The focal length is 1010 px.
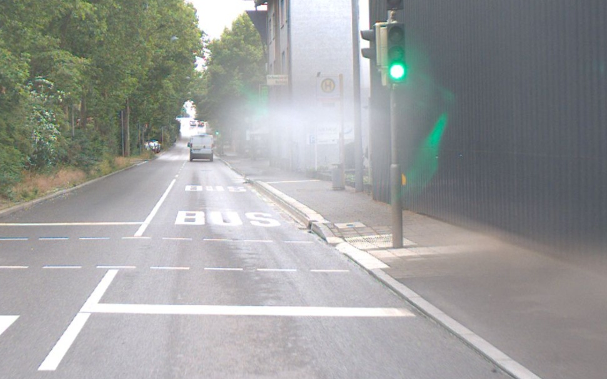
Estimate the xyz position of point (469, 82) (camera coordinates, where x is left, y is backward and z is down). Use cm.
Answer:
(-274, -1699, -170)

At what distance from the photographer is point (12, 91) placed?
85.4 feet

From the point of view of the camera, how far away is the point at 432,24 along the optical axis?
19230mm

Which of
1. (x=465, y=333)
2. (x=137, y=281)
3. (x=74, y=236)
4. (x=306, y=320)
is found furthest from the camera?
(x=74, y=236)

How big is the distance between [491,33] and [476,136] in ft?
5.61

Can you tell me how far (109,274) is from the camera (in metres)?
12.2

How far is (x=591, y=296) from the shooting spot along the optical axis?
10358 millimetres

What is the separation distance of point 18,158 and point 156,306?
18.4m

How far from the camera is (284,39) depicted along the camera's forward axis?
5426 cm

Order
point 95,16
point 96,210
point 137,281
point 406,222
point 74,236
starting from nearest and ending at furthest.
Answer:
1. point 137,281
2. point 74,236
3. point 406,222
4. point 96,210
5. point 95,16

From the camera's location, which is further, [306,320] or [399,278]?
[399,278]

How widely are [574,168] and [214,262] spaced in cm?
477

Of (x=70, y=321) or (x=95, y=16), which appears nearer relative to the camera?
(x=70, y=321)

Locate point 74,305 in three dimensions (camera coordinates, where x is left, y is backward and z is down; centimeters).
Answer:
(226, -990, 109)

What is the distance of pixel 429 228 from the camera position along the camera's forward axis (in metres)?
17.5

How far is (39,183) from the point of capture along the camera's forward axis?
98.7ft

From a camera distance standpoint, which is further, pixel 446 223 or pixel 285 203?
pixel 285 203

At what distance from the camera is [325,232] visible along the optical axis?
18357 millimetres

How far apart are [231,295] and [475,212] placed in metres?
7.06

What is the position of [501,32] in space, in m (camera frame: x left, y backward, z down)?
(-2.93, -15.17, -2.22)

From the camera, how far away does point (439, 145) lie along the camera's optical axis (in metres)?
19.1

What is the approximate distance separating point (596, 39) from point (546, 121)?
1871 mm

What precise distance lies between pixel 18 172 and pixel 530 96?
18.0 metres
